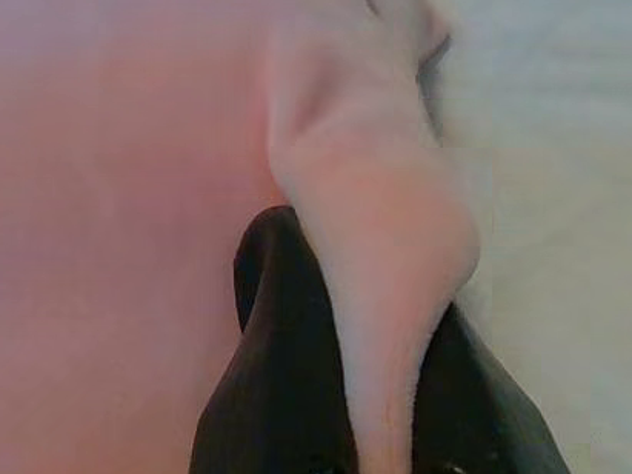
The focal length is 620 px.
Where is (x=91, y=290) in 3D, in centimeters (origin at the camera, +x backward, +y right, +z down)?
(-9.7, -3.5, 0.8)

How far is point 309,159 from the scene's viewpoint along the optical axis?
0.326 ft

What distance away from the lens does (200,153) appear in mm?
112

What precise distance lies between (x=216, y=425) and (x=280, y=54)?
0.252 feet

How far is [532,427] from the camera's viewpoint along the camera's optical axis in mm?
62

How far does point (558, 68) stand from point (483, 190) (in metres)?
0.08

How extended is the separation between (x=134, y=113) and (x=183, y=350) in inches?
1.87

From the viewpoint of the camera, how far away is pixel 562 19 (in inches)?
12.45

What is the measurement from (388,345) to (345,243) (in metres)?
0.02

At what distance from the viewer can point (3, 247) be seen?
0.10 meters

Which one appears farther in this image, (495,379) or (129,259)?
(129,259)

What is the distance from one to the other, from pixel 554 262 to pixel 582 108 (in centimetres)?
8.5

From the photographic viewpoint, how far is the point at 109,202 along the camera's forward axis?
106 mm

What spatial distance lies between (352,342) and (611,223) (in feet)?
0.60

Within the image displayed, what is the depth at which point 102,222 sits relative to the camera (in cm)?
10.4

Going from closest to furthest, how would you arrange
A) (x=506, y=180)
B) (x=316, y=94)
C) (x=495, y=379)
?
(x=495, y=379)
(x=316, y=94)
(x=506, y=180)

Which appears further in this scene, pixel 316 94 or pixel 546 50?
pixel 546 50

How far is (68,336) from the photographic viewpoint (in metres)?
0.09

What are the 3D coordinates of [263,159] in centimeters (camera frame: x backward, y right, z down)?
(-11.1, -0.9, -1.4)

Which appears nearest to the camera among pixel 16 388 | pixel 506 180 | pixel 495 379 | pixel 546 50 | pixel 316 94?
pixel 495 379

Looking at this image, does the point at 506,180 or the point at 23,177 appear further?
the point at 506,180

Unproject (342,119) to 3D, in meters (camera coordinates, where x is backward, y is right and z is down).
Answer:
(-0.106, 0.004, -0.020)

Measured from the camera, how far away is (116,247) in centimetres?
10.2
